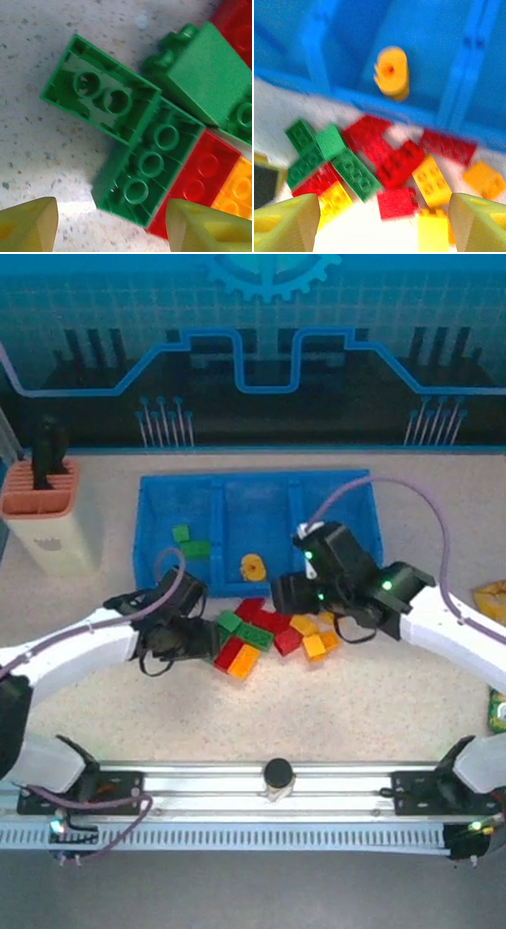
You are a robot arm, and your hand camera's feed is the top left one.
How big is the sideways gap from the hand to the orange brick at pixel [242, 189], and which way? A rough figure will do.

8 cm right

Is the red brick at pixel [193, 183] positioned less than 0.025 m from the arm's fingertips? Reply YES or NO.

NO

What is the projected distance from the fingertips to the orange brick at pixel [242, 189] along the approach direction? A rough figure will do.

about 4 cm

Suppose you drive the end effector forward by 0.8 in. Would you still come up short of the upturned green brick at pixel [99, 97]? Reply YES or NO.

YES

